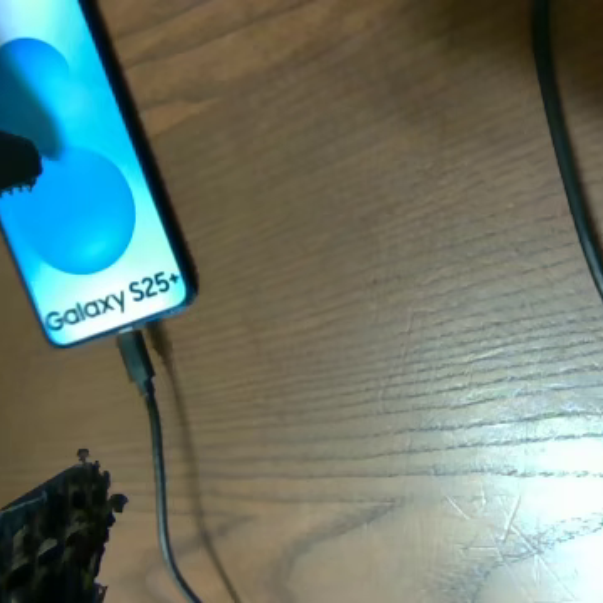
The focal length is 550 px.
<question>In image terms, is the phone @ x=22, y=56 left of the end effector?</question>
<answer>yes</answer>
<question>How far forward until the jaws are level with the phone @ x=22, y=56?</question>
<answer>approximately 18 cm</answer>
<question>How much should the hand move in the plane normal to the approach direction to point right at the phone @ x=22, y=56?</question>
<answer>left: 14 cm / up: 7 cm</answer>
